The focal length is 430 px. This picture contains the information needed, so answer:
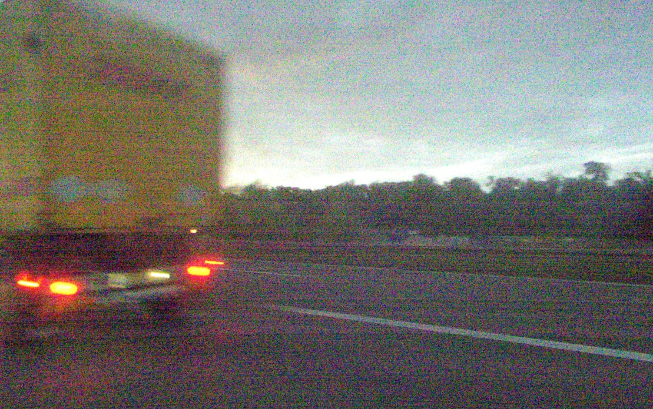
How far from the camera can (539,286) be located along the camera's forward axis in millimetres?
9817

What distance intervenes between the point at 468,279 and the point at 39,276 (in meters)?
9.42

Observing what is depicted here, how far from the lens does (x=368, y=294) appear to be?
8.56 metres

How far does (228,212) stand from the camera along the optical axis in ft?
18.5

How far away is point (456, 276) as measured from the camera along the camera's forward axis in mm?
11900

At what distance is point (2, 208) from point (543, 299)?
8.46m

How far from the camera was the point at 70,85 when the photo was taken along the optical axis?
4.42m

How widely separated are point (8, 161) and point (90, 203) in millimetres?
1961

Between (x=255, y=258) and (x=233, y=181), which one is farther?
(x=255, y=258)

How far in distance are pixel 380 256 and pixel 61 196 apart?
44.3 feet

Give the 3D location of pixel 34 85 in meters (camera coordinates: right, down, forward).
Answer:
(-3.16, -1.24, 4.89)

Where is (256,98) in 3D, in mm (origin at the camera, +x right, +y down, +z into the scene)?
(-979, -1427, 6135)

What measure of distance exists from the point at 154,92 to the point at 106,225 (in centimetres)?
148

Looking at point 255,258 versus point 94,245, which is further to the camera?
point 255,258

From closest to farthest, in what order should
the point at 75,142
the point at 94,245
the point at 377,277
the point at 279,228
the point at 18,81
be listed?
the point at 75,142
the point at 94,245
the point at 18,81
the point at 377,277
the point at 279,228

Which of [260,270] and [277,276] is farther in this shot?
[260,270]

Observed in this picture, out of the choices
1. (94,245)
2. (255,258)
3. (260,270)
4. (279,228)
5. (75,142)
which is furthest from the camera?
(279,228)

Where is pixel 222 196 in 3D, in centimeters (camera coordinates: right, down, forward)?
(-133, -10, 558)

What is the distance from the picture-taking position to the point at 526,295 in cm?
824

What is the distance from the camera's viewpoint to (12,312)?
7.31m

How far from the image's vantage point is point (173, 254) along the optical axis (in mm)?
6557

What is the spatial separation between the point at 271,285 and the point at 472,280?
5.15 meters

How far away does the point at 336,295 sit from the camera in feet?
27.7
